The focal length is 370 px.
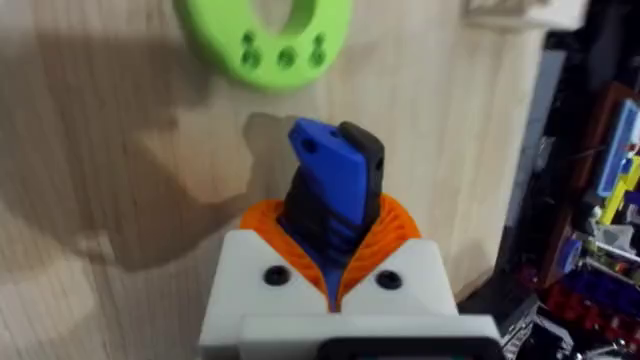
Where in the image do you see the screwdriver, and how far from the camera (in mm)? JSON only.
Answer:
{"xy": [334, 191], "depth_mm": 156}

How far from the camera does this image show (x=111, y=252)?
16.6 centimetres

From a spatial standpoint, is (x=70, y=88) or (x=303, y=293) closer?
(x=303, y=293)

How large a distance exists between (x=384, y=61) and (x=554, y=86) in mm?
1203

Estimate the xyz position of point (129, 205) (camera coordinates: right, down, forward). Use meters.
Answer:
(-0.088, 0.014, 0.165)

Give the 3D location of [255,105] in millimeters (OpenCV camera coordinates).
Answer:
(-36, -37, 193)

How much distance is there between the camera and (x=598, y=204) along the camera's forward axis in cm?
108.7

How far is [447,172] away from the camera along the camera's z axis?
13.79 inches

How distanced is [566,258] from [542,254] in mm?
104

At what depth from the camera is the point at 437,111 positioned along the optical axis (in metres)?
0.309

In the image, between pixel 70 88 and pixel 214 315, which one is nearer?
pixel 214 315

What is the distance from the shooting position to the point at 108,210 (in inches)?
6.29

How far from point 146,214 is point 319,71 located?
4.31 inches

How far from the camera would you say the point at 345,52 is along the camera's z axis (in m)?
0.224

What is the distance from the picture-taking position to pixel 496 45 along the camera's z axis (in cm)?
34.3

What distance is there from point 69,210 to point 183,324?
91 mm

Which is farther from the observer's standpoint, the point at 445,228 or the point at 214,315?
the point at 445,228

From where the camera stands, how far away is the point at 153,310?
0.619 feet
